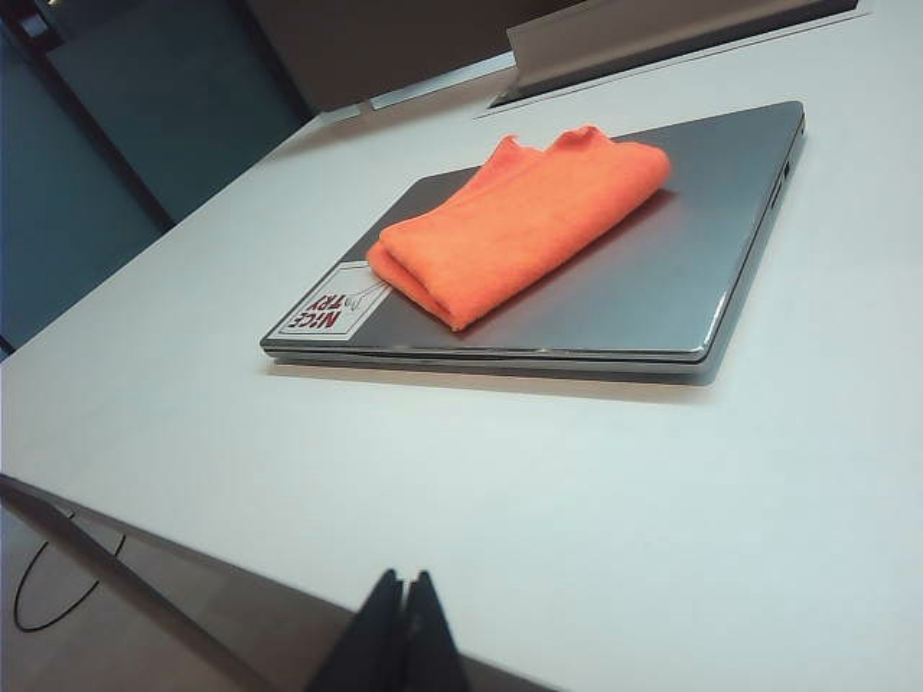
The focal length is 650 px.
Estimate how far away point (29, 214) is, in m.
2.61
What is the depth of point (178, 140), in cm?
306.0
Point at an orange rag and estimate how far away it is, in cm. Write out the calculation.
Position in the image: (519, 222)
Edge pixels: (406, 298), (613, 141)
Size in pixels = √((613 - 406)² + (298 - 141)²) = 260 px
Physical size ≈ 16.5 cm
Distance from the camera = focal length × physical size / size in pixels = 650 × 16.5 / 260 = 41.2 cm
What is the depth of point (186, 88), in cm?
308.8
